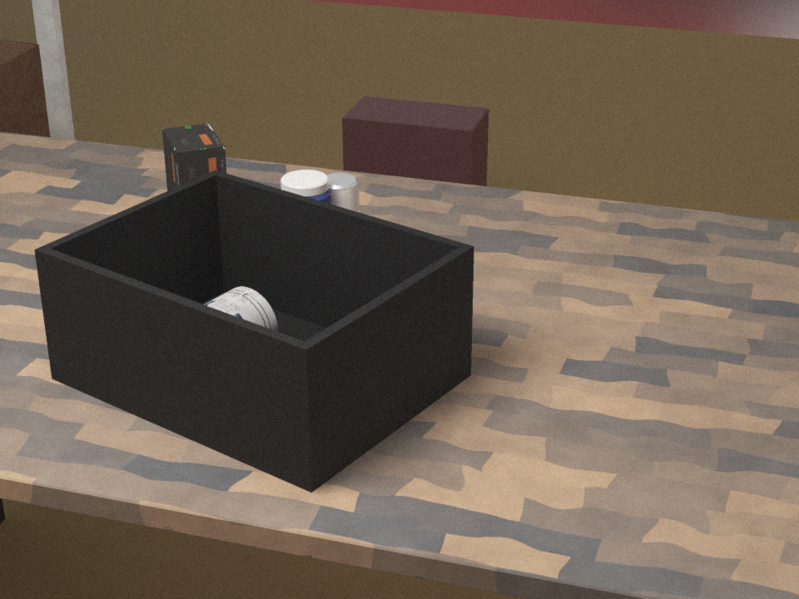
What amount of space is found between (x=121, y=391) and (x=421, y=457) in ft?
1.161

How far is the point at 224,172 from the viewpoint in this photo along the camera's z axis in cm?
186.1

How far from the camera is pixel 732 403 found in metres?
1.604

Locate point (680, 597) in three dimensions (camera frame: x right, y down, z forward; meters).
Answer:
(0.262, 0.278, 1.295)

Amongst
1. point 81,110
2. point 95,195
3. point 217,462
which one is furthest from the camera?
point 81,110

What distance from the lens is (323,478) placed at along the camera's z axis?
145.8cm

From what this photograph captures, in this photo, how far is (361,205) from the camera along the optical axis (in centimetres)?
212.4

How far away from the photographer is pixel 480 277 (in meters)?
1.899

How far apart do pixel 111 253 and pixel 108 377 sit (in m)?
0.165

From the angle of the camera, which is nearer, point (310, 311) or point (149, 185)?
point (310, 311)

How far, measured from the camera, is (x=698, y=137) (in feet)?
15.813

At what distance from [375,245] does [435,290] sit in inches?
5.75

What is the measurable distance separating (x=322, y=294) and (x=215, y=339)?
12.45 inches

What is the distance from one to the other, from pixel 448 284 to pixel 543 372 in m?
0.191

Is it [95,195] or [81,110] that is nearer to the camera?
[95,195]

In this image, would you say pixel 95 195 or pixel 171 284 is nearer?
pixel 171 284

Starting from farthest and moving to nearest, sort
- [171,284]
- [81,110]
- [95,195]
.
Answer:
[81,110] → [95,195] → [171,284]

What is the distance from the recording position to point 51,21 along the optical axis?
3640mm

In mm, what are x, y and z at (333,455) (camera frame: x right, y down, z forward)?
(-70, 164, 1461)

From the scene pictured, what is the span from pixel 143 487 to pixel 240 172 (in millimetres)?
885

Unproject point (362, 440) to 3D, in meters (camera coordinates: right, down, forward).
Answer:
(-0.040, 0.152, 1.501)

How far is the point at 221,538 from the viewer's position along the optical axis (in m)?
1.420

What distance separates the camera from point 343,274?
1.710 meters
